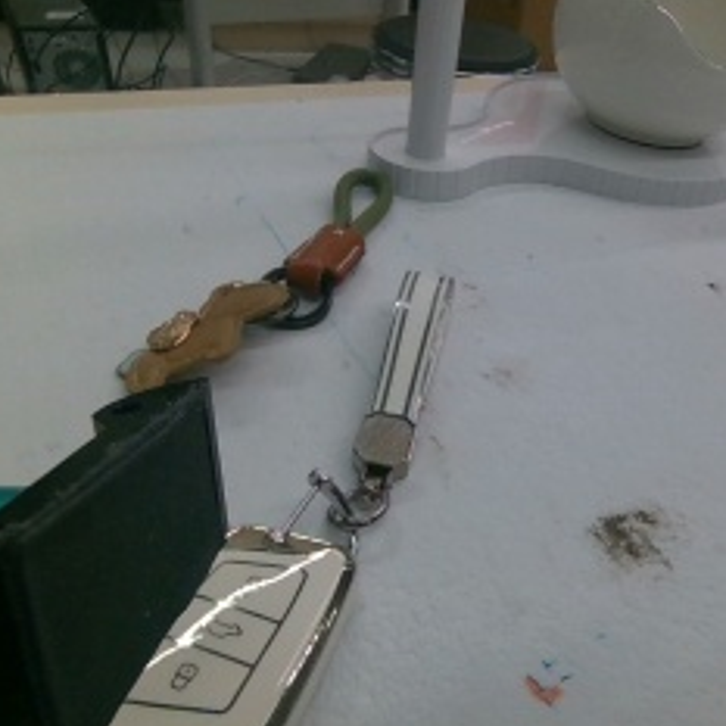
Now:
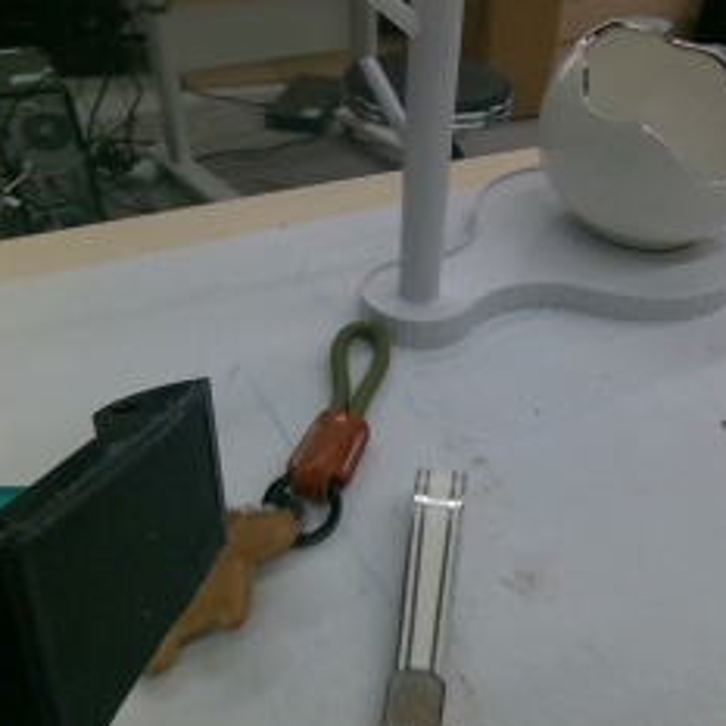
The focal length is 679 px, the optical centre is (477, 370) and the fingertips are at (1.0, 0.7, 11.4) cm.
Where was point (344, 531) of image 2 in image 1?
[332, 322]
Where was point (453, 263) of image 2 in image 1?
[459, 134]
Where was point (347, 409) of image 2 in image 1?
[346, 227]
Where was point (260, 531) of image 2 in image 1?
[254, 296]
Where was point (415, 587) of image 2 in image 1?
[394, 355]
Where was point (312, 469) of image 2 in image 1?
[307, 264]
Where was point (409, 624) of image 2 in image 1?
[386, 382]
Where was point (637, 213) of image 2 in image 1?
[643, 102]
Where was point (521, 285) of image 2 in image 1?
[526, 156]
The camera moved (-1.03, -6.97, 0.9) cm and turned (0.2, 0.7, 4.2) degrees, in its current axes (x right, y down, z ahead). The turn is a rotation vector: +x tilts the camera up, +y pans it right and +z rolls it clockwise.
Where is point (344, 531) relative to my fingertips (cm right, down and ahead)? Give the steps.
In image 1: (332, 322)
Lens distortion: small
Corrected for the turn = (332, 322) rotated by (-0.2, -0.7, -4.2) degrees = (320, 335)
Shift in y = 335 − 531 = -196 px
Pixels from centre = 335 − 370 = -35 px
Depth = (focal length × move down − pixels from centre × move ahead) ÷ shift = (679 × (-6.97) − (-35) × 0.9) ÷ (-196) = (-4732.63 − (-31.5)) ÷ (-196) = -4701.13 ÷ (-196) = 24.0 cm
Right of the camera = (x − centre x) × depth ÷ focal length = (344 − 477) × 24.0 ÷ 679 = -4.7 cm
Down from the camera = (y − centre y) × depth ÷ focal length = (531 − 370) × 24.0 ÷ 679 = 5.7 cm
Offset = (right, down, depth) − fingertips = (-4.7, 5.7, 24.0) − (1.0, 0.7, 11.4) = (-5.7, 5.0, 12.6) cm
Would closing now pinch that exact spot? no
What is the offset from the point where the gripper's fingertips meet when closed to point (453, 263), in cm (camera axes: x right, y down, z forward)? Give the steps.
In image 1: (459, 134)
Lens distortion: small
Corrected for the turn = (459, 134) rotated by (-0.2, -0.7, -4.2) degrees = (434, 139)
Shift in y = 139 − 263 = -124 px
Pixels from centre = 139 − 370 = -231 px
Depth = (focal length × move down − pixels from centre × move ahead) ÷ shift = (679 × (-6.97) − (-231) × 0.9) ÷ (-124) = (-4732.63 − (-207.9)) ÷ (-124) = -4524.73 ÷ (-124) = 36.5 cm
Right of the camera = (x − centre x) × depth ÷ focal length = (453 − 477) × 36.5 ÷ 679 = -1.3 cm
Down from the camera = (y − centre y) × depth ÷ focal length = (263 − 370) × 36.5 ÷ 679 = -5.8 cm
Offset = (right, down, depth) − fingertips = (-1.3, -5.8, 36.5) − (1.0, 0.7, 11.4) = (-2.3, -6.5, 25.1) cm
Would closing now pinch that exact spot? no
